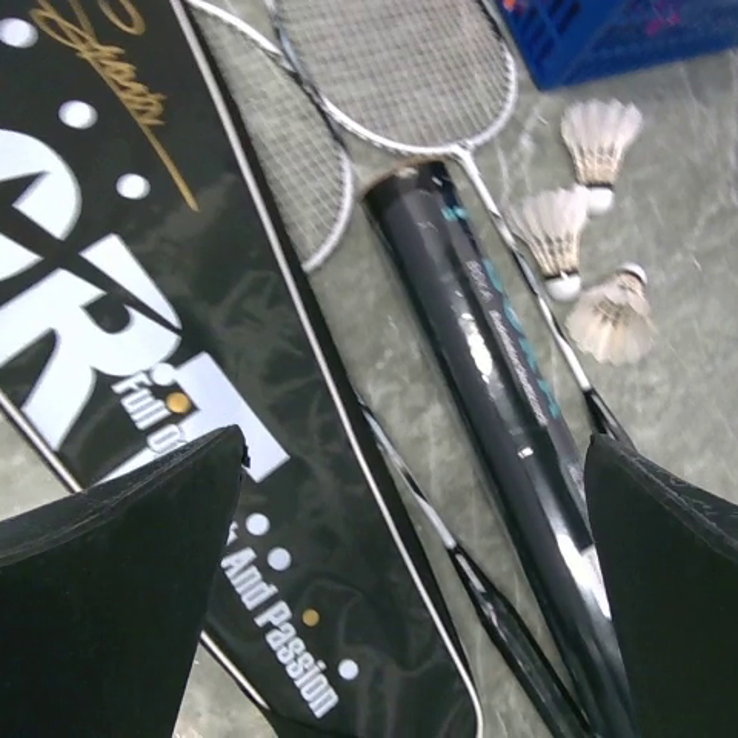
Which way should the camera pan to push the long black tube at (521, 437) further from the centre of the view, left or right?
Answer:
left
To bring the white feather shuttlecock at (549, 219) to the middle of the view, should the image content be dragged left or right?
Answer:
left
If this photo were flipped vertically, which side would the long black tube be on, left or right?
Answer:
right
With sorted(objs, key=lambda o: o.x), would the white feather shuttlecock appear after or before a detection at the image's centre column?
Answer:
after
